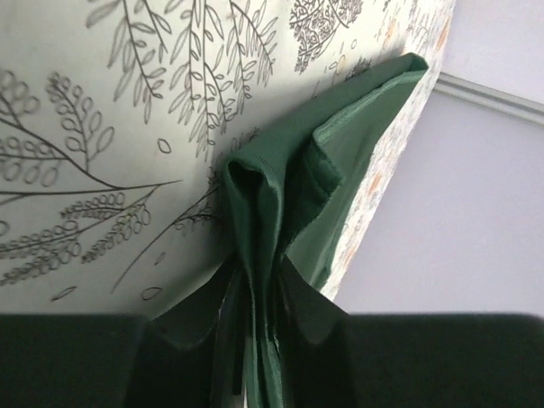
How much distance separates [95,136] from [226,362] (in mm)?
50

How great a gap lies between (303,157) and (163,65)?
0.236ft

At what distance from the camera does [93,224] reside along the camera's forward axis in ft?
0.25

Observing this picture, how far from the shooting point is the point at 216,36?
3.31 inches

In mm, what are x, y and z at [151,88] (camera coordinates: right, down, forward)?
(-23, -22, 73)

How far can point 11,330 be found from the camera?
33 mm

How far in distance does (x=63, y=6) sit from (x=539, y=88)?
74.1 cm

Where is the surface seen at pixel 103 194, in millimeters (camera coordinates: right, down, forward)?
(-33, -2, 74)

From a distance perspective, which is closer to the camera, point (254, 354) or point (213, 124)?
point (213, 124)

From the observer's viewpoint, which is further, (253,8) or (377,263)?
(377,263)

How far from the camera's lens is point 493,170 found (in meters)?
0.74

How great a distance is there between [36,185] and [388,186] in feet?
2.59

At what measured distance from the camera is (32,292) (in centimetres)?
6.8

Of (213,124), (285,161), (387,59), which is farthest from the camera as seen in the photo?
(387,59)

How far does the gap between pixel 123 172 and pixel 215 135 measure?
32 mm

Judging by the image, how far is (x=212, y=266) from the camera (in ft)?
0.45

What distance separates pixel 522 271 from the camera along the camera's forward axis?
720 millimetres

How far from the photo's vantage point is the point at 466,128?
75.3cm

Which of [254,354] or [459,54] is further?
[459,54]

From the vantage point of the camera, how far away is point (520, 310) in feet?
2.37

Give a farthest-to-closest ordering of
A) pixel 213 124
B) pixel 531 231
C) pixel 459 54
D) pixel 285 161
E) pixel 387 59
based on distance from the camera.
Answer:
1. pixel 531 231
2. pixel 459 54
3. pixel 387 59
4. pixel 285 161
5. pixel 213 124

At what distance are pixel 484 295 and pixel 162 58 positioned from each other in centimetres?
81.9

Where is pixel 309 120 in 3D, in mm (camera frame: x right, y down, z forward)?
(14, -31, 142)
